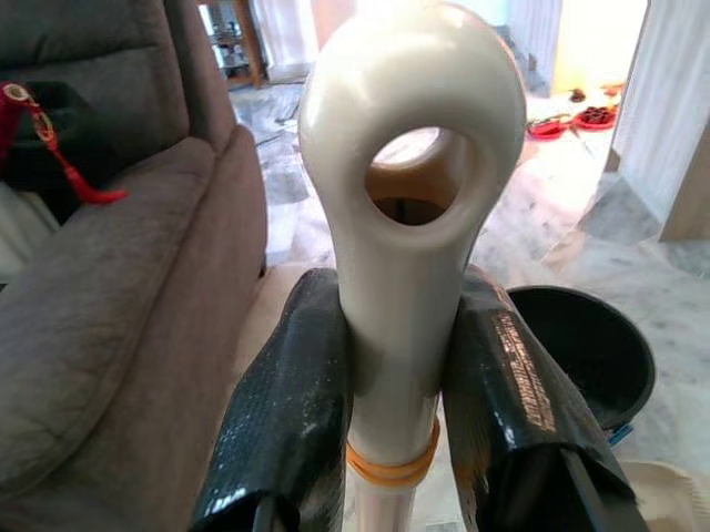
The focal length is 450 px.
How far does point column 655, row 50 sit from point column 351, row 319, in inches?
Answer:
approx. 59.1 in
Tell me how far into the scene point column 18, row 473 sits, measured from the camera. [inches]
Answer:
approx. 17.5 in
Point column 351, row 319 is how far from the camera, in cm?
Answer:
approx. 7.5 cm
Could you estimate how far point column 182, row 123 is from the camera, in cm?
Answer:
approx. 89.8 cm
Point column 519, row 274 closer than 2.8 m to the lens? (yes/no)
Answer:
yes
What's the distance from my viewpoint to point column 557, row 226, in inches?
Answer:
approx. 53.2 in
